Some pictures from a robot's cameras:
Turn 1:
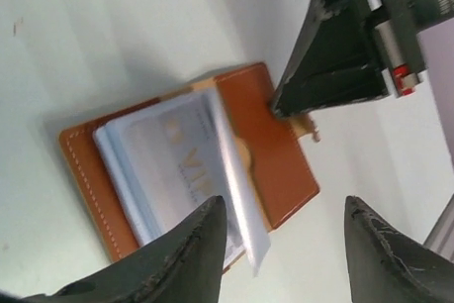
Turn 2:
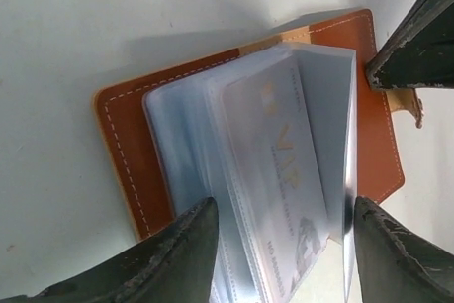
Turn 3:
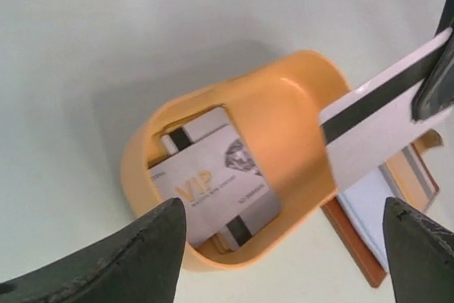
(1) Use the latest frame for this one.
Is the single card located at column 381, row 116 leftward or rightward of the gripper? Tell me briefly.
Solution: Right for the single card located at column 381, row 116.
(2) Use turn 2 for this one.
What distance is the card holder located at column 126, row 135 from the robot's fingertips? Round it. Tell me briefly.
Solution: The gap is 6 centimeters.
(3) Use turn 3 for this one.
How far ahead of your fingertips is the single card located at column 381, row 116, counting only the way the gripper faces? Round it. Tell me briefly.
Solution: Approximately 7 centimeters.
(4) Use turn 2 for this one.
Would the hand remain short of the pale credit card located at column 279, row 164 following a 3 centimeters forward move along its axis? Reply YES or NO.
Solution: NO
